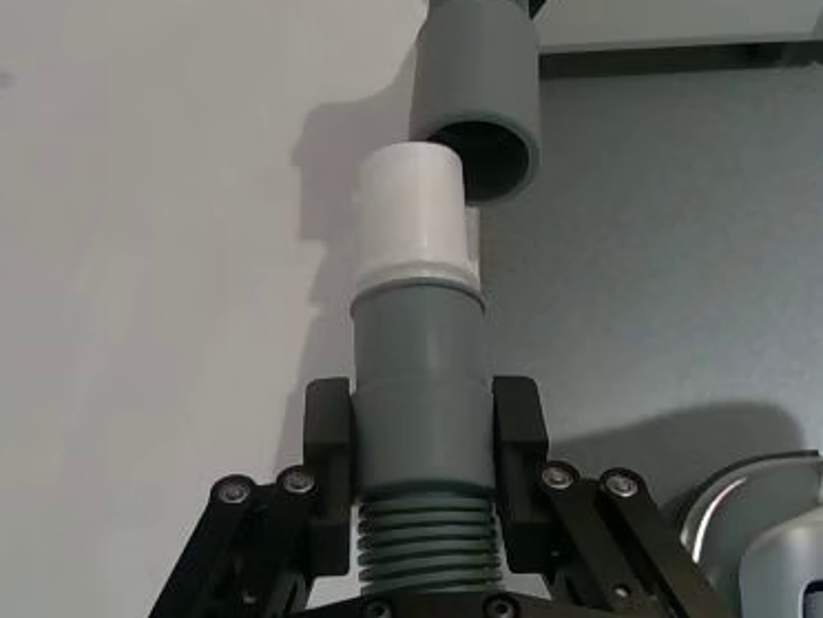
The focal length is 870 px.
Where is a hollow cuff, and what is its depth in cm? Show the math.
Location: (474, 87)
Endpoints: (412, 99), (538, 99)
Size in pixels = 538 − 412 = 126 px
Physical size ≈ 3.0 cm
Depth = focal length × physical size ÷ size in pixels = 870 × 3.0 ÷ 126 = 20.7 cm
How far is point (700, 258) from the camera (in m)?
1.12
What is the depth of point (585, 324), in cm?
109.5
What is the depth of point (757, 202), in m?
1.15
